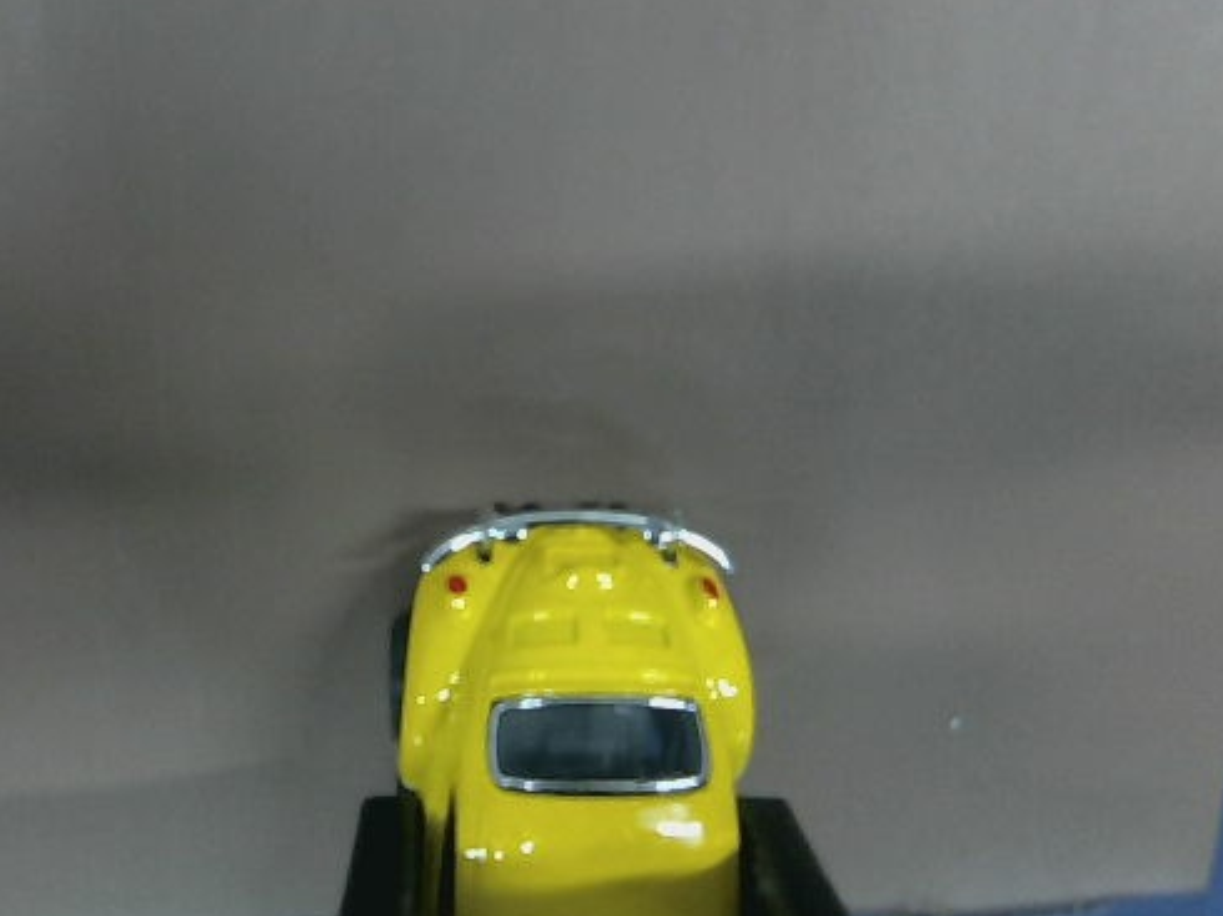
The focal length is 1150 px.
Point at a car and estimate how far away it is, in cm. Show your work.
Location: (577, 712)
Edges: (400, 778), (737, 778)
Apparent span = 737 - 400 = 337 px
Actual span ≈ 4.1 cm
Distance = focal length * actual span / apparent span = 1150 * 4.1 / 337 = 14.0 cm
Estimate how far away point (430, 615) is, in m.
0.14
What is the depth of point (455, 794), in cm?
13.4
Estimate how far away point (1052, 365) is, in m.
0.16
